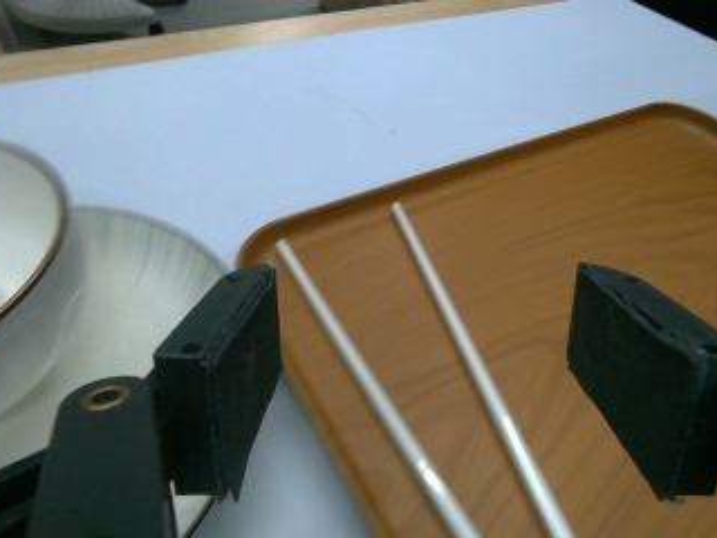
### Next: the surface at (252, 70) or the surface at (476, 357), which is closer to the camera?
The nearer to the camera, of the surface at (252, 70) and the surface at (476, 357), is the surface at (476, 357).

### I'm wondering how far the chopsticks at (451, 319) is from the surface at (312, 388).
The Euclidean distance from the surface at (312, 388) to the chopsticks at (451, 319) measures 72 mm.

### the depth at the chopsticks at (451, 319)?
The distance from the camera to the chopsticks at (451, 319) is 225 mm.

### Along the viewing direction, how far away is the surface at (326, 144)?
Seen from the camera, the surface at (326, 144) lies at a depth of 322 mm.

